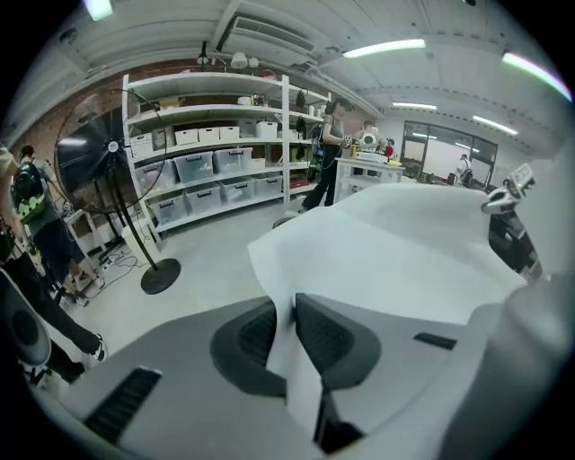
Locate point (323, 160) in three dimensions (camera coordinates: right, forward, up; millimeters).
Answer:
(427, 1561, 863)

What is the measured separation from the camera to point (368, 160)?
1.164m

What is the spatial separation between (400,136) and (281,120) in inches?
192.23

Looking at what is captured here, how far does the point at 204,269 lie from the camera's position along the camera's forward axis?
102.7 cm

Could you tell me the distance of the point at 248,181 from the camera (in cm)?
174.4

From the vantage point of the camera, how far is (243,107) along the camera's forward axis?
1268 millimetres

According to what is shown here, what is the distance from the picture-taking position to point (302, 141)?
6.544 feet

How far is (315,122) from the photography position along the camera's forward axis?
2099 mm

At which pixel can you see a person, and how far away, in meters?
[325,157], 1.536 meters

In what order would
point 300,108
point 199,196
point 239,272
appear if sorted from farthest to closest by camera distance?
point 300,108, point 199,196, point 239,272

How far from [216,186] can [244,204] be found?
1.553ft

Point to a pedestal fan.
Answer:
(94, 147)

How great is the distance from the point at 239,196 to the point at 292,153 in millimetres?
1145

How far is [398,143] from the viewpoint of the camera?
12.121 ft

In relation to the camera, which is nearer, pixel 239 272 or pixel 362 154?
pixel 239 272

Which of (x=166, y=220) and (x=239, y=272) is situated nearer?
(x=239, y=272)

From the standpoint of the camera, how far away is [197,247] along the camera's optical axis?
4.126 feet

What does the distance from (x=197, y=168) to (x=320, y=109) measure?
88.69 inches

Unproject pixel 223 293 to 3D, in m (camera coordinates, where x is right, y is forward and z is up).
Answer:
(-0.470, 0.854, -0.455)
